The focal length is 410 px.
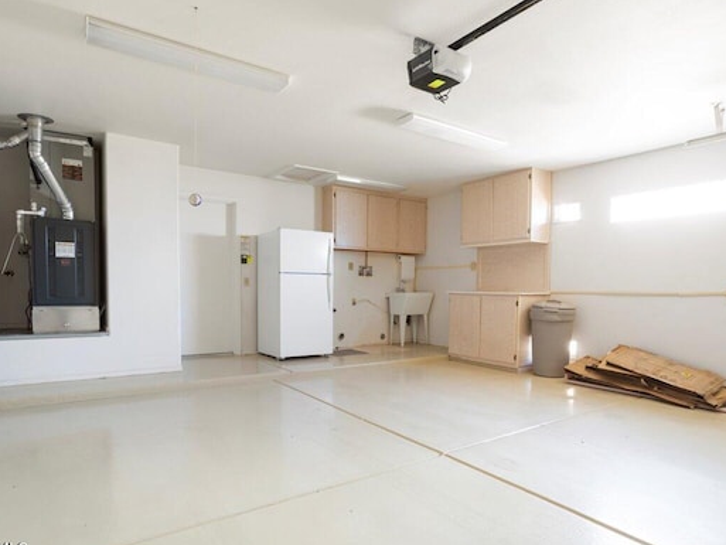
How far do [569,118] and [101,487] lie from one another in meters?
4.35

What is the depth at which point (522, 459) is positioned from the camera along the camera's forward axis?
248 cm

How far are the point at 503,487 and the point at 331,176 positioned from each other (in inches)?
182

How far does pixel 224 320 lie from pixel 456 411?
3.73 m

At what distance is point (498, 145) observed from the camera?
4.39 metres

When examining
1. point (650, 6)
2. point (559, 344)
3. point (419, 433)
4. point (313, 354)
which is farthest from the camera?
point (313, 354)

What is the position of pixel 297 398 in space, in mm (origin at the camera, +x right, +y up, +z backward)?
(-596, -1167, -3846)

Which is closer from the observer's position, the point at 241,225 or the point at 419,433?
the point at 419,433

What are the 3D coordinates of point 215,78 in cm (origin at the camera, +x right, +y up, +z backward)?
(-110, 145, -314)

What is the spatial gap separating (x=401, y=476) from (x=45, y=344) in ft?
12.4

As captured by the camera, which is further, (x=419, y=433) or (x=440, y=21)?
(x=419, y=433)

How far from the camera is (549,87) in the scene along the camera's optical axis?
313 cm

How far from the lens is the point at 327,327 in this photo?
5825mm

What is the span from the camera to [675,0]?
2.13 meters

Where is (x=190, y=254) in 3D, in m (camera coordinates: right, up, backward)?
(-2.33, 0.25, -5.72)

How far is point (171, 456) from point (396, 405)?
1.80m

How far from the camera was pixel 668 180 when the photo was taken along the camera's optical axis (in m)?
4.29

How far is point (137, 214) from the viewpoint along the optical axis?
4548mm

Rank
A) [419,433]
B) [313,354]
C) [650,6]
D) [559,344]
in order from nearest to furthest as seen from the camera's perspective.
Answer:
1. [650,6]
2. [419,433]
3. [559,344]
4. [313,354]

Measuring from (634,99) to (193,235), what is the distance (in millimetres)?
5237

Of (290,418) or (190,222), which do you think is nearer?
(290,418)

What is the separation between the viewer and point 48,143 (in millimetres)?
4516

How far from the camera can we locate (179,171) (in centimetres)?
520
